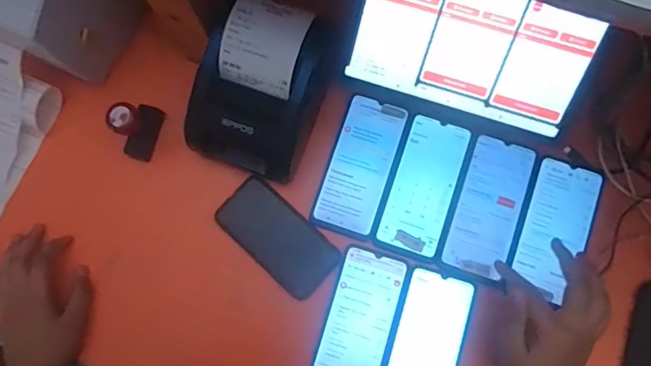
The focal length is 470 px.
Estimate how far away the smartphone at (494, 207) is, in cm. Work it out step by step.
Edge pixels: (508, 144), (469, 272)
True size across the line of sight ≈ 15.4 cm
Apparent size = sqrt((508 - 469)^2 + (272 - 144)^2) = 134 px
Depth = focal length * true size / apparent size = 470 * 15.4 / 134 = 54.0 cm
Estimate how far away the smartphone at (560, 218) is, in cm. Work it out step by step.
Edge pixels: (584, 168), (546, 299)
True size across the line of sight ≈ 15.3 cm
Apparent size = sqrt((584 - 546)^2 + (299 - 168)^2) = 136 px
Depth = focal length * true size / apparent size = 470 * 15.3 / 136 = 52.9 cm
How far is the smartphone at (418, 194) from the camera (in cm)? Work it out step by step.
Edge pixels: (442, 123), (402, 249)
True size across the line of sight ≈ 15.3 cm
Apparent size = sqrt((442 - 402)^2 + (249 - 123)^2) = 132 px
Depth = focal length * true size / apparent size = 470 * 15.3 / 132 = 54.5 cm
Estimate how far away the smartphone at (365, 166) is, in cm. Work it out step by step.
Edge pixels: (380, 103), (337, 231)
True size across the line of sight ≈ 15.7 cm
Apparent size = sqrt((380 - 337)^2 + (231 - 103)^2) = 135 px
Depth = focal length * true size / apparent size = 470 * 15.7 / 135 = 54.7 cm
